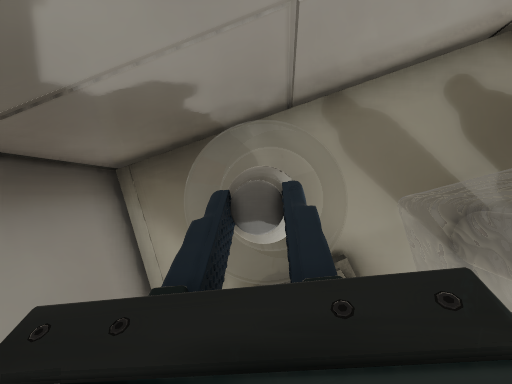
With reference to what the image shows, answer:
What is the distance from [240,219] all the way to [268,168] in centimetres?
4.5

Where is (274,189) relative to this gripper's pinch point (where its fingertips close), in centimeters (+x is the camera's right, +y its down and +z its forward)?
(0.9, -0.6, -1.2)

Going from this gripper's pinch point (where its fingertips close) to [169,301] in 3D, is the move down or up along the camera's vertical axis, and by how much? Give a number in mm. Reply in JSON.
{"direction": "down", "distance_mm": 22}

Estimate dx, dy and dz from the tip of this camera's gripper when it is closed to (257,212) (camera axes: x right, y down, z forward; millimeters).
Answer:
(0, 6, -11)

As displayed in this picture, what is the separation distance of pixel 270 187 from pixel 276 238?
4.4 cm

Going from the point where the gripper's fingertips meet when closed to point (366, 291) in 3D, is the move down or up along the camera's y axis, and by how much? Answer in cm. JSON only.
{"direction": "down", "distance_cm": 1.7}

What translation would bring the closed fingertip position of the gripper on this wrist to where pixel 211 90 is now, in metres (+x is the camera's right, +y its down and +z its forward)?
(-0.033, -0.077, 0.034)

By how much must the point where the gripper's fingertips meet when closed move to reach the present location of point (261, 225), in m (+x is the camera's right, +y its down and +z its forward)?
(0.002, 0.013, -0.011)

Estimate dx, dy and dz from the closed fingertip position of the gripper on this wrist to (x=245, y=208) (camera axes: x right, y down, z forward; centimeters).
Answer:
(-0.7, 0.4, -1.0)

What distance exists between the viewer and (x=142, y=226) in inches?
11.29

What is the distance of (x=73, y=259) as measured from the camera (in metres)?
0.212

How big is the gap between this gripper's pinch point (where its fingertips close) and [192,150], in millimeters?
153

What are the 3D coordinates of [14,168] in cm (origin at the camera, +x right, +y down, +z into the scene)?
(-17.1, -1.7, 18.8)

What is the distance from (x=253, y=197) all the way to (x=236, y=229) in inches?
1.53

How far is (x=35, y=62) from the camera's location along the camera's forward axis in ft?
0.368

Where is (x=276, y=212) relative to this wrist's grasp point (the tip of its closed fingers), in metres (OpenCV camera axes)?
(0.010, 0.006, -0.012)

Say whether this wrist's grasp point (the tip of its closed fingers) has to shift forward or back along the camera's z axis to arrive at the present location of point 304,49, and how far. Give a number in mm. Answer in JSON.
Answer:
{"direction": "forward", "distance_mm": 18}

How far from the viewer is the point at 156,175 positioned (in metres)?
0.285

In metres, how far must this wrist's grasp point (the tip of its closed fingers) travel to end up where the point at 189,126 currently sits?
0.128

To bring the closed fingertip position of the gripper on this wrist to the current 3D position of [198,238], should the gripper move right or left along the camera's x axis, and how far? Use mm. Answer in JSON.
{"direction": "left", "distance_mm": 25}
